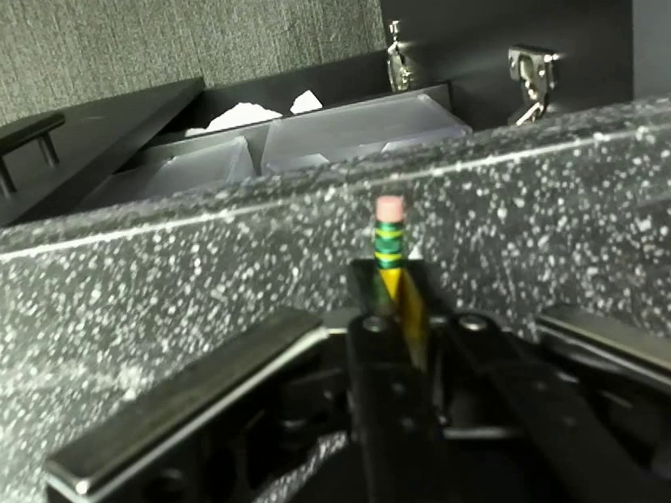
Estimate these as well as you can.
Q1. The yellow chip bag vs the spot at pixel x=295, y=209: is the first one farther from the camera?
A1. not in view

Q2. Calculate the distance from the spot at pixel x=12, y=51 to the spot at pixel x=566, y=205. Give it in inches.
A2. 41.9

Q3. Is the spot at pixel x=656, y=425 or the spot at pixel x=599, y=271 the nearer one?
A3. spot at pixel x=656, y=425

Q4. Range to the pencil in inches?
A4. 6.3

